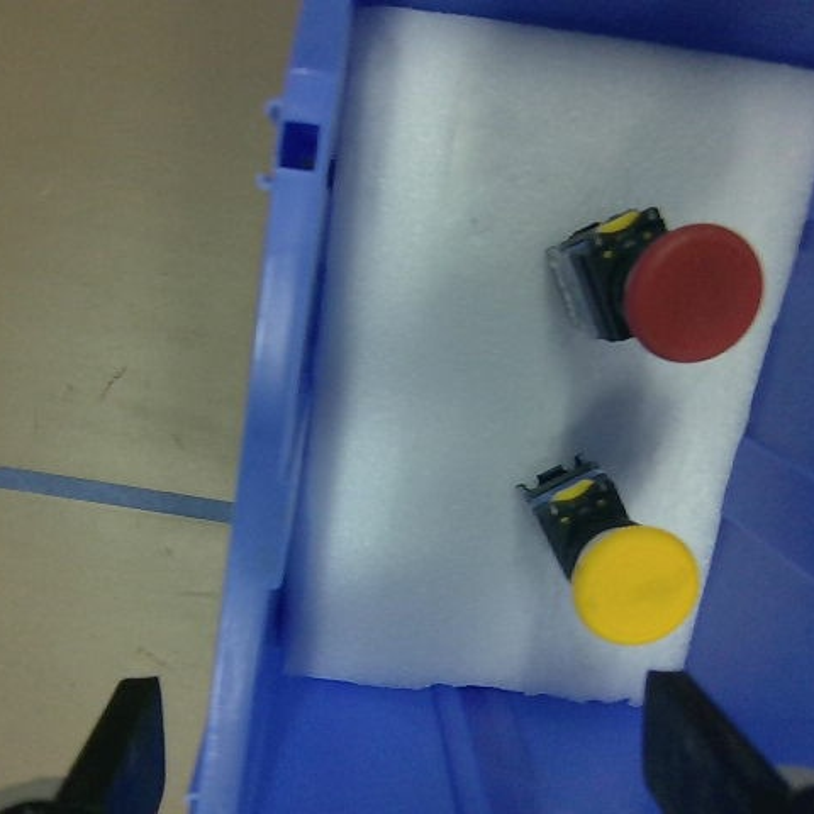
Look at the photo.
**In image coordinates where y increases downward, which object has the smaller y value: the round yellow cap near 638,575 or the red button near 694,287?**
the red button

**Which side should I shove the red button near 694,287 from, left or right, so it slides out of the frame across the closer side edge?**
left

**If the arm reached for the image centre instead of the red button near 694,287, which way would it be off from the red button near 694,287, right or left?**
left

